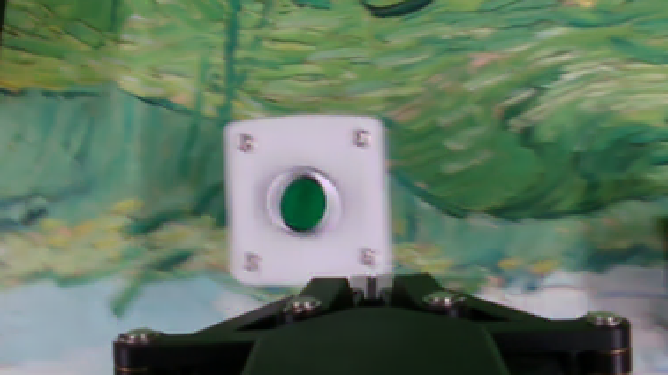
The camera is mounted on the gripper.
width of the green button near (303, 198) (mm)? Roughly 20 mm
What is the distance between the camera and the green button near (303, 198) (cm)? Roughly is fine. Roughly 35 cm
